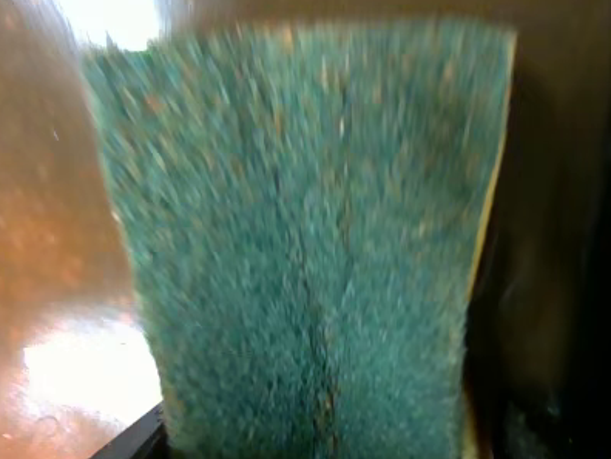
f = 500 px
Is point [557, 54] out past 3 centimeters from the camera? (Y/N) Y
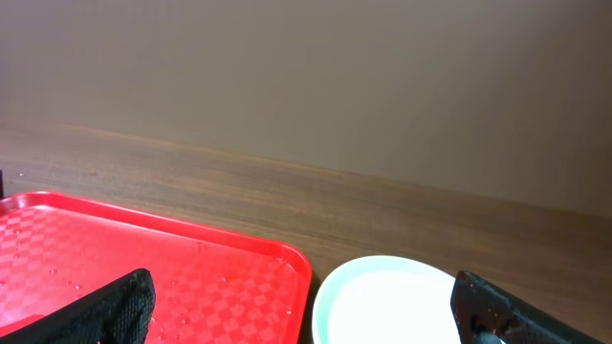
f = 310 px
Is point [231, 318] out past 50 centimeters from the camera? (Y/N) N
